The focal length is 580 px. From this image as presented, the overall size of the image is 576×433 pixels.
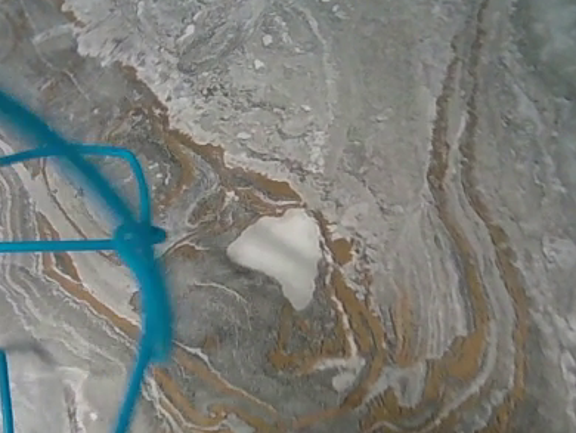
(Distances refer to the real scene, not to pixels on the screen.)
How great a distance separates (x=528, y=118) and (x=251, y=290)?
67 millimetres

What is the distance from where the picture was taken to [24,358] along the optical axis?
0.122 meters

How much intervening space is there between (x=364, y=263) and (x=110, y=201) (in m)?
0.060

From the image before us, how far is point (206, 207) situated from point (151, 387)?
4.0cm

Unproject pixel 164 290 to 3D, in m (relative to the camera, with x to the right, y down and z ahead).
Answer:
(-0.026, 0.016, 0.122)

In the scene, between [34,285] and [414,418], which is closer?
[414,418]

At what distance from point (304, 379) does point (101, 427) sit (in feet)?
0.142

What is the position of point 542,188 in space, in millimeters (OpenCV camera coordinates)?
(50, -5, 115)

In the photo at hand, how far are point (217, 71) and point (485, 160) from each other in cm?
6.5

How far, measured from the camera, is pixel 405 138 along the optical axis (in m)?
0.125

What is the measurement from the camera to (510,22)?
130 millimetres

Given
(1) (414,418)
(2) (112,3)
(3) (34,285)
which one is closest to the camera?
(1) (414,418)

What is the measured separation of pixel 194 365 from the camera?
114mm

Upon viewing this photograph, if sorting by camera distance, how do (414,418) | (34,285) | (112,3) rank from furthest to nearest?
(112,3) → (34,285) → (414,418)

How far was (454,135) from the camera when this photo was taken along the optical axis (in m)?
0.123

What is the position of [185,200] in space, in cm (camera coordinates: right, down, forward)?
(-2.3, -0.3, 12.9)

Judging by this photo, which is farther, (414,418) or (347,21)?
(347,21)

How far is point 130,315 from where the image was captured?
12.1cm

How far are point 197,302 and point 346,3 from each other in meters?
0.078

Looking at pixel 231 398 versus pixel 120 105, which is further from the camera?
pixel 120 105

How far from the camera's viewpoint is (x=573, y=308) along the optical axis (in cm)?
10.5

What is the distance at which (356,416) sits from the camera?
0.105 m

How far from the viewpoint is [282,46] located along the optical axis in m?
0.140
